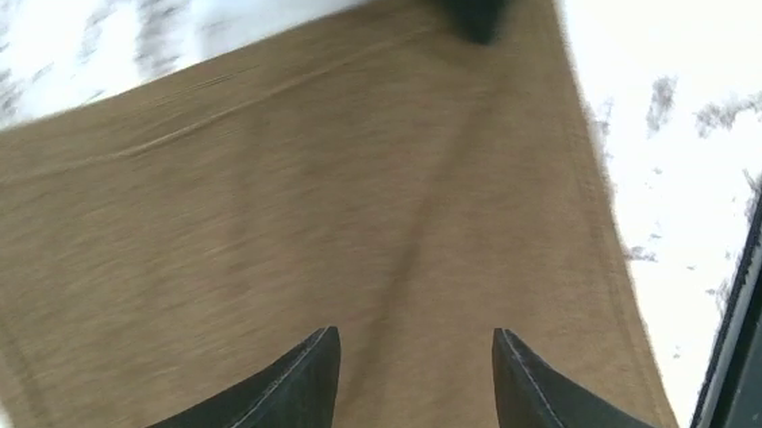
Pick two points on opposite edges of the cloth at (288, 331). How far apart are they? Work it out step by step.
True size ≈ 24.3 cm
Endpoints: (10, 412), (616, 237)
Size in the image = sqrt((616 - 10)^2 + (412 - 237)^2) = 631 px
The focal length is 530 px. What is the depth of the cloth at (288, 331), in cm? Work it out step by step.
Depth = focal length * true size / size in the image = 530 * 24.3 / 631 = 20.4 cm
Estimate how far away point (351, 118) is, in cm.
19.9
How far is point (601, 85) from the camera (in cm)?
22.2
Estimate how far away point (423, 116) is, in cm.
20.5
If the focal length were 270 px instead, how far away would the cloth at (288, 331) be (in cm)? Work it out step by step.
Depth = focal length * true size / size in the image = 270 * 24.3 / 631 = 10.4 cm
